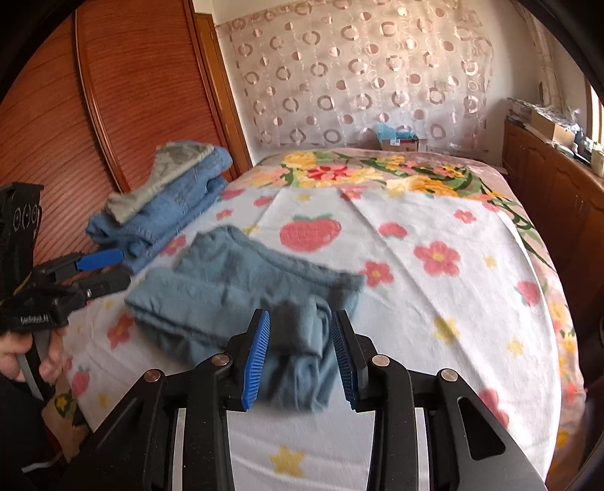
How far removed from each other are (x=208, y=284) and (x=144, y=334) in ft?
0.356

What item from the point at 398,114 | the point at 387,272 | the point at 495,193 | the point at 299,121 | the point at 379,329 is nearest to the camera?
the point at 379,329

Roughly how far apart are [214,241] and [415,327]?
0.251 m

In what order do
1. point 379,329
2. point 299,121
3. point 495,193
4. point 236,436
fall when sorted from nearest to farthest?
1. point 236,436
2. point 379,329
3. point 495,193
4. point 299,121

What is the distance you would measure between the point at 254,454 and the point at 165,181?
38.8 cm

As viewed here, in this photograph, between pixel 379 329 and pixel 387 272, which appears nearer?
pixel 379 329

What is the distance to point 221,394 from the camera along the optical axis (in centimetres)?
6.5

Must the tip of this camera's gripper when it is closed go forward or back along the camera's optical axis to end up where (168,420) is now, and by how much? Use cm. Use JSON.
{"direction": "back", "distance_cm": 7.2}

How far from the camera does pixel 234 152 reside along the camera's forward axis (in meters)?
1.315

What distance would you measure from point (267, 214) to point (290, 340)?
233 millimetres

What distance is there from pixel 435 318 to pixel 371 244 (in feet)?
0.368

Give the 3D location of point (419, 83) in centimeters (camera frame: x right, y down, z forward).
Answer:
(91.3, -135.1, 125.0)

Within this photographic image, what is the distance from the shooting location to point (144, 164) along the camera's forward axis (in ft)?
2.536

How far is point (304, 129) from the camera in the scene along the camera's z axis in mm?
1867

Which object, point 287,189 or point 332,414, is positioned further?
point 287,189

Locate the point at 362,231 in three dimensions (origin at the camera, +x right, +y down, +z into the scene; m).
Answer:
(0.075, -0.036, 0.275)

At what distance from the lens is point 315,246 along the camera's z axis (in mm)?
273

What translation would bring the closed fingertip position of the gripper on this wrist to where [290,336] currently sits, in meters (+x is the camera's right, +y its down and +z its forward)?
(-0.008, 0.017, 0.037)

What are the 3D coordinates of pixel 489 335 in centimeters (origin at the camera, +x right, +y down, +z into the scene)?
(15.9, 6.2, 14.5)

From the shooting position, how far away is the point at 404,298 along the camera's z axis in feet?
0.640

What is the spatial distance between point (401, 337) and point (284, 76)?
7.030ft

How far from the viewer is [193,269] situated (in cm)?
26.6

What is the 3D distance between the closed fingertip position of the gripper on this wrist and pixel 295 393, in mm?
57

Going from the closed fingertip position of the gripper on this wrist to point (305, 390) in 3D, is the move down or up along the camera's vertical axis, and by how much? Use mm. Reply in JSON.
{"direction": "down", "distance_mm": 52}

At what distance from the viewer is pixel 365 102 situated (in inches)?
60.14

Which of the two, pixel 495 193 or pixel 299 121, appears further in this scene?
pixel 299 121

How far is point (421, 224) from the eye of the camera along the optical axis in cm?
26.3
